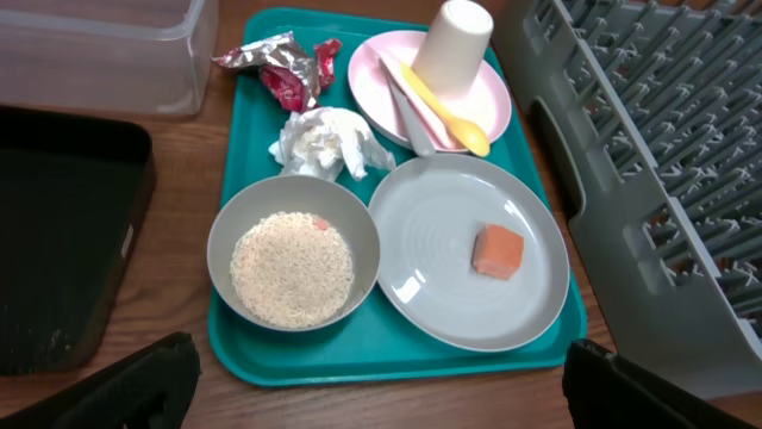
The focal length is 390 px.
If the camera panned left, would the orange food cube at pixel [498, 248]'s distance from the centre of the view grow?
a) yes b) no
a)
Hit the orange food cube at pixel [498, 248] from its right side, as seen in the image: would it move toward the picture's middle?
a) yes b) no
a)
